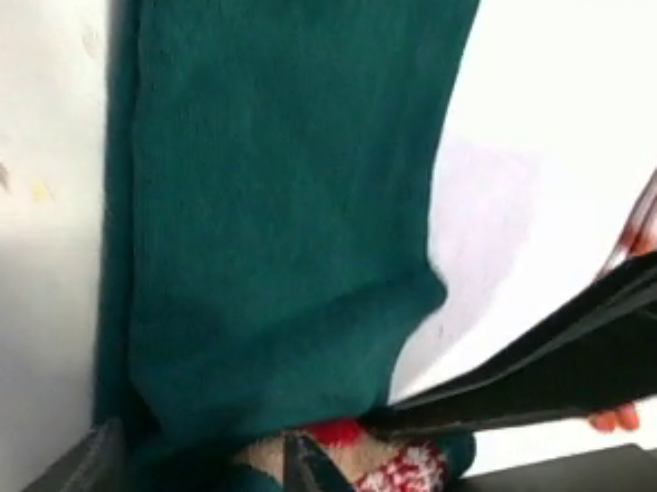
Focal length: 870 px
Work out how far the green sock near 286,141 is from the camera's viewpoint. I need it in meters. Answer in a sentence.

The depth is 0.167 m.

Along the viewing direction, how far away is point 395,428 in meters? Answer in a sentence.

That's 0.190 m.

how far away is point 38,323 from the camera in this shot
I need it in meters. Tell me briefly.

Depth: 0.139 m.

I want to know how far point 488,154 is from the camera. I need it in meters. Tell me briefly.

0.228 m from the camera.

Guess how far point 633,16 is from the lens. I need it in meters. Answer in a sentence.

The camera is 0.262 m from point 633,16.

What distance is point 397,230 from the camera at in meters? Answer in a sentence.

It's 0.204 m away.

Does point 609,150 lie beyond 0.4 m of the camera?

No

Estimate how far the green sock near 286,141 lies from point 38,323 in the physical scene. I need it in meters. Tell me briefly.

approx 0.058 m

